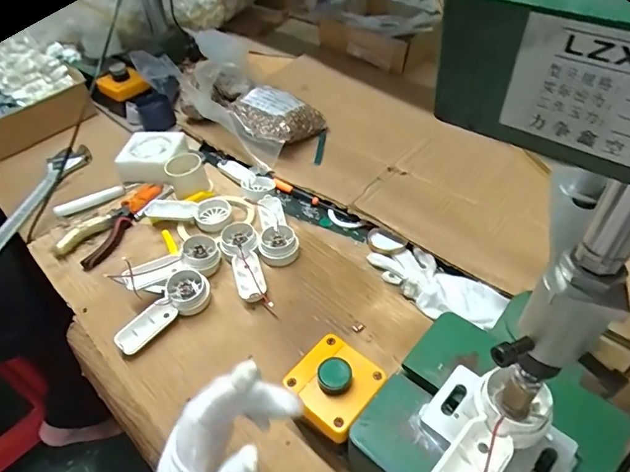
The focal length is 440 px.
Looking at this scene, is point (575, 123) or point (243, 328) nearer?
point (575, 123)

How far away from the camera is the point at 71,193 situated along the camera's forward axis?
664 mm

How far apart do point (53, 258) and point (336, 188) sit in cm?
37.2

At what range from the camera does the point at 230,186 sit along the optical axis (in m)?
0.633

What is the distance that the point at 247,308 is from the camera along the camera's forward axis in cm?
49.7

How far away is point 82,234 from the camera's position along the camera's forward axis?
579 mm

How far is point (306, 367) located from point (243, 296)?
0.140 metres

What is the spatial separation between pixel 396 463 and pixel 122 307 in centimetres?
33.7

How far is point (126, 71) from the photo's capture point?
0.779 metres

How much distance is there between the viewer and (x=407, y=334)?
0.467m

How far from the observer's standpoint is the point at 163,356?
46.9 centimetres

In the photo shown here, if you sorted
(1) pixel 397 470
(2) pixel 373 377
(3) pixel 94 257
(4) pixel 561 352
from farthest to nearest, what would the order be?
1. (3) pixel 94 257
2. (2) pixel 373 377
3. (1) pixel 397 470
4. (4) pixel 561 352

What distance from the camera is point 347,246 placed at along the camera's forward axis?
1.825 ft

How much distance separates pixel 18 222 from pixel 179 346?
313 mm

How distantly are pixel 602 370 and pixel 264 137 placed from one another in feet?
1.704

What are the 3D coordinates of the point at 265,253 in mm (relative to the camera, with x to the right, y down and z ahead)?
(-60, 21, 532)

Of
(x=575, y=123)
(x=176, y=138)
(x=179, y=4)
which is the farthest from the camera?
(x=179, y=4)

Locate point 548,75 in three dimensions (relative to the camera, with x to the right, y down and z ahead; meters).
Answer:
(0.058, -0.040, 0.111)

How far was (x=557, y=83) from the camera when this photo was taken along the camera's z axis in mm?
111

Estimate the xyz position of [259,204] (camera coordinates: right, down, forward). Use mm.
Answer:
(-74, -43, 598)

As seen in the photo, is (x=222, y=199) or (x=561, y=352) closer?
(x=561, y=352)

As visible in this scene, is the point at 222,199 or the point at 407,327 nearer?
the point at 407,327

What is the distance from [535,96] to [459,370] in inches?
11.40
